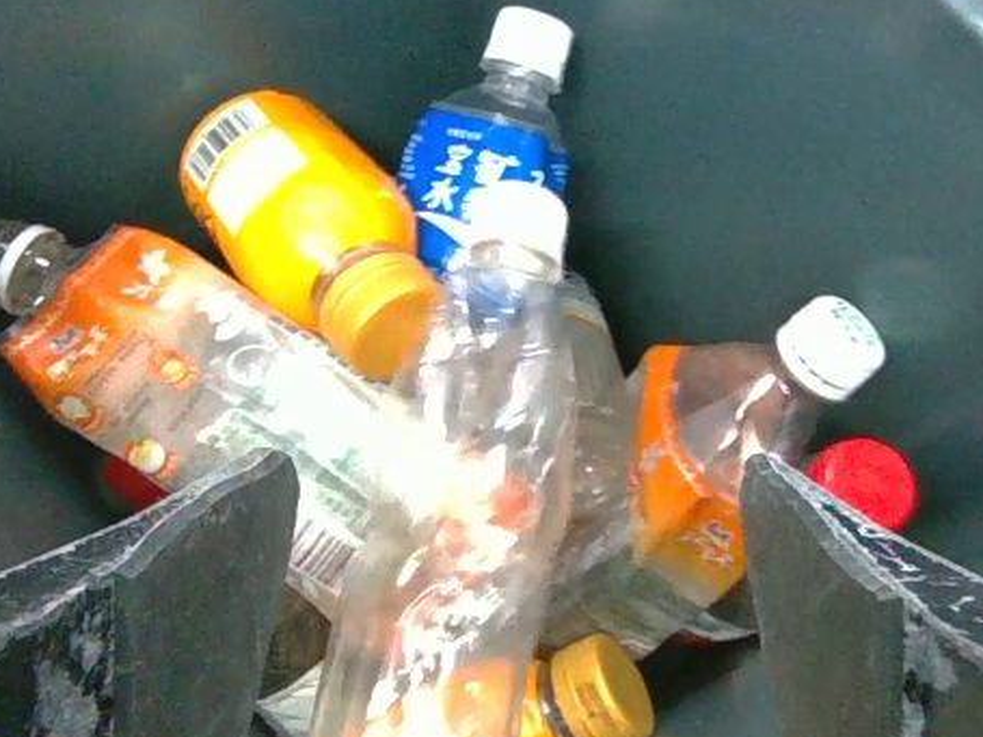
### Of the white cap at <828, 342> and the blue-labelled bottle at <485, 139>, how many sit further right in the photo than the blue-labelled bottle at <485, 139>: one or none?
one

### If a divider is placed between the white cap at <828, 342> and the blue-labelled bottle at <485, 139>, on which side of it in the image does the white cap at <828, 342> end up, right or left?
right

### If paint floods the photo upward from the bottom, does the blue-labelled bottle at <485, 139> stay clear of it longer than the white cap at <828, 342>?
yes

